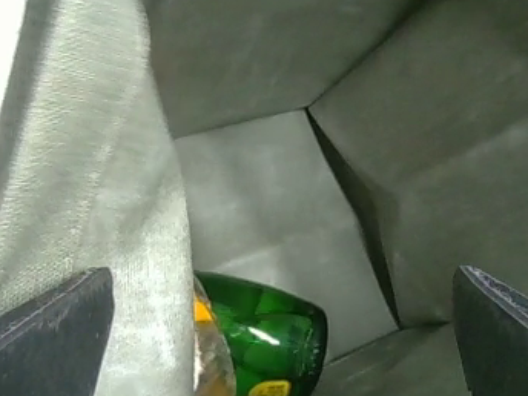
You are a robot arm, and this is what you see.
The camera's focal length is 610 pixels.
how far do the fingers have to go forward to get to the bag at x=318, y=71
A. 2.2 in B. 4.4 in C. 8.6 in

C

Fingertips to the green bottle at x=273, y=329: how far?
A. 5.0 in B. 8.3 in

B

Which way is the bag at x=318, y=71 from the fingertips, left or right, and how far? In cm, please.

Right 2.0 cm.

